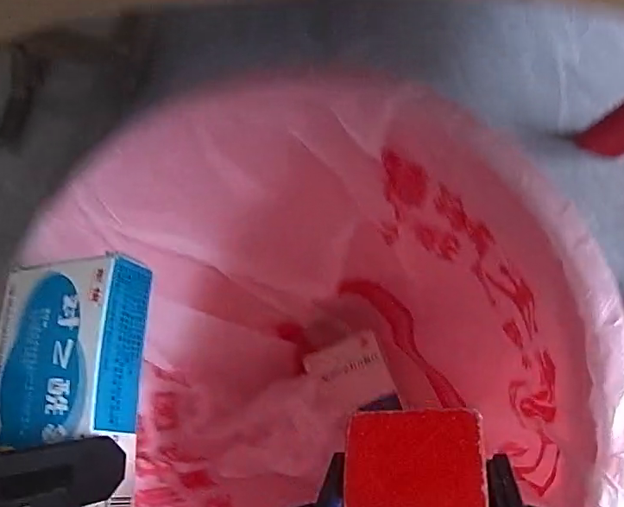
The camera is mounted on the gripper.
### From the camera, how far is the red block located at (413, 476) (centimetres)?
Approx. 9.5 centimetres

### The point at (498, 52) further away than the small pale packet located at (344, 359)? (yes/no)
Yes

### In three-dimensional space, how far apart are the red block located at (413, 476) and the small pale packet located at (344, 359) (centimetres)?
Approx. 30.5 centimetres

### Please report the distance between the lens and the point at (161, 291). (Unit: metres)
Approx. 0.283 metres

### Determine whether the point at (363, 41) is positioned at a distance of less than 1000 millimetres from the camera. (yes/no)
Yes

